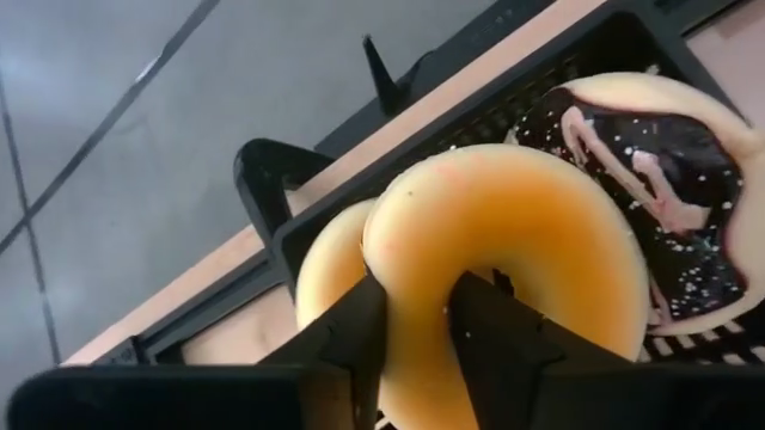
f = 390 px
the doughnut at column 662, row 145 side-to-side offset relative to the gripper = 57 mm right
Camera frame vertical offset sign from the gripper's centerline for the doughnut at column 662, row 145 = Up
